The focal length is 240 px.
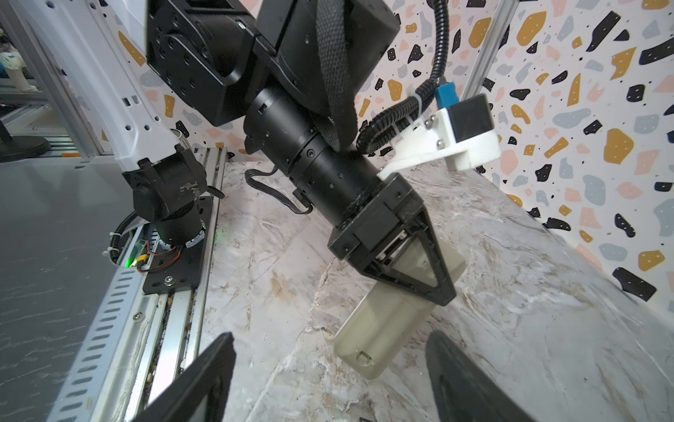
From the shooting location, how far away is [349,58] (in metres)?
0.131

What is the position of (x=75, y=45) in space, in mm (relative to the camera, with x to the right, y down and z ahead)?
(-255, -152, 236)

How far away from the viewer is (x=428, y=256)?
7.13 inches

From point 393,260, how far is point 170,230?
340mm

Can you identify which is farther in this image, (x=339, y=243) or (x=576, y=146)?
(x=576, y=146)

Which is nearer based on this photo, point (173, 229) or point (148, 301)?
point (148, 301)

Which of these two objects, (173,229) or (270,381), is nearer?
(270,381)

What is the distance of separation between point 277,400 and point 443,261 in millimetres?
234

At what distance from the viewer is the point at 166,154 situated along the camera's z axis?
0.308 metres

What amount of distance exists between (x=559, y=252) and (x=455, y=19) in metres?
0.579

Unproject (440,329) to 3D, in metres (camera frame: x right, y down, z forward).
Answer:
(0.157, 0.164, 0.343)

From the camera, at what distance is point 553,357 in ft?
1.087

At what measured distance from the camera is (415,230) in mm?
169

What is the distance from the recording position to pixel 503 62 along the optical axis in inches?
25.41

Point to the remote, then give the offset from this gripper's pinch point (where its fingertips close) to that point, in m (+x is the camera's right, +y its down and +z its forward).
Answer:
[386,321], offset (0.047, 0.037, 0.101)

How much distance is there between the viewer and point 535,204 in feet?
1.954

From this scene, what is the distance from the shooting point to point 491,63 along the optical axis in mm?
676

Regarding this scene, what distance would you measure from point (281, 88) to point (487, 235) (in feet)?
1.694
